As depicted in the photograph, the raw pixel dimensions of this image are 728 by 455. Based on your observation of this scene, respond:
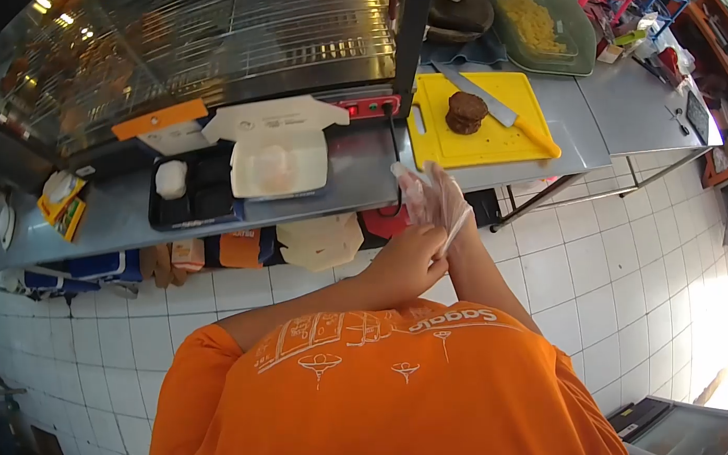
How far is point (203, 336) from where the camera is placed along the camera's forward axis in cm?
31.0

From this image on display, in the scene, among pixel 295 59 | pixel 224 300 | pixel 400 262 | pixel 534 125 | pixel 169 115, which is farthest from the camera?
pixel 224 300

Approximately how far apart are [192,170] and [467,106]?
616 mm

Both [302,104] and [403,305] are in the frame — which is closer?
[403,305]

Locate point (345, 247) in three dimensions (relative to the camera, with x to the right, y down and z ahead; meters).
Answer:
(-0.063, 0.070, 1.107)

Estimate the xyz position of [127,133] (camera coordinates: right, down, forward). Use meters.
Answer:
(-0.461, -0.177, 0.478)

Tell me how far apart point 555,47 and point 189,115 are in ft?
3.070

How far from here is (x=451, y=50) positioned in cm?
70.6

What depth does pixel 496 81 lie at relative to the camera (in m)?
0.682

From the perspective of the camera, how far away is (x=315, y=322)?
25.6cm

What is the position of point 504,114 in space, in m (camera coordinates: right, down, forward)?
(0.325, -0.257, 0.654)

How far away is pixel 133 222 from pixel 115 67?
402mm

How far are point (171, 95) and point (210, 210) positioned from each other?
0.271 m

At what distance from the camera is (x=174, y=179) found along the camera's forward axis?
1.935ft

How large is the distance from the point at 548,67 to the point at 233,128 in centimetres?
82.2

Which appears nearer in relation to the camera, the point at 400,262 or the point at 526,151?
the point at 400,262

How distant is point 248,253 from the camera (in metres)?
1.297

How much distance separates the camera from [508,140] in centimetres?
65.0

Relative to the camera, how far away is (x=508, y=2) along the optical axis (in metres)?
0.723

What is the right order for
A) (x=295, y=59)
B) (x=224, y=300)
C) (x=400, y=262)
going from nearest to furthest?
(x=400, y=262) < (x=295, y=59) < (x=224, y=300)

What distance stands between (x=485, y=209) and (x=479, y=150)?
0.827 metres

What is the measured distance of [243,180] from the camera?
1.995 feet
